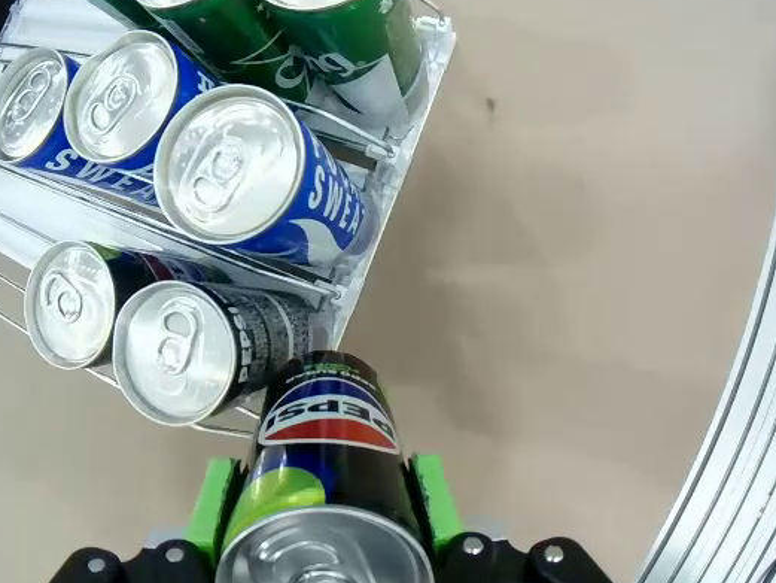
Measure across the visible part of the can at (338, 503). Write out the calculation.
Real span ≈ 4.0 cm
Edge pixels: (237, 503), (410, 503)
Apparent span = 410 − 237 = 173 px
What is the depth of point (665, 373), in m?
0.255
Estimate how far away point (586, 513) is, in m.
0.267
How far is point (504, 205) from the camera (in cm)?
27.6
